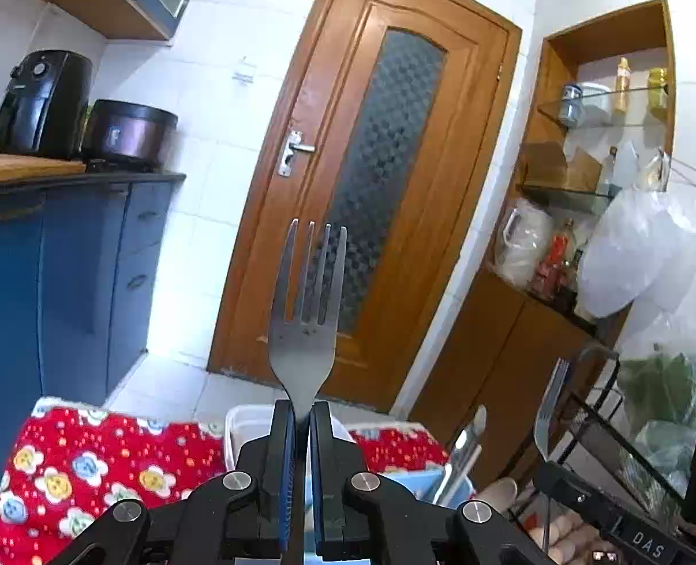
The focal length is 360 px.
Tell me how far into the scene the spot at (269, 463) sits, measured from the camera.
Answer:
7.4 centimeters.
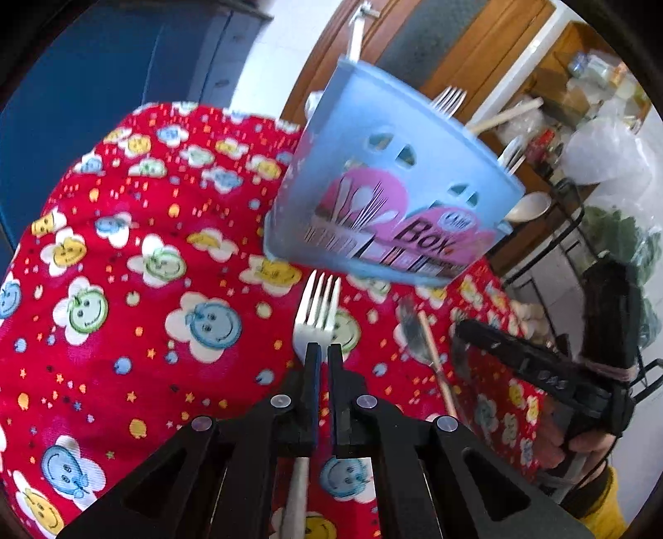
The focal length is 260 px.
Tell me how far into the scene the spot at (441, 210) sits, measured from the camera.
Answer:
14.6 centimeters.
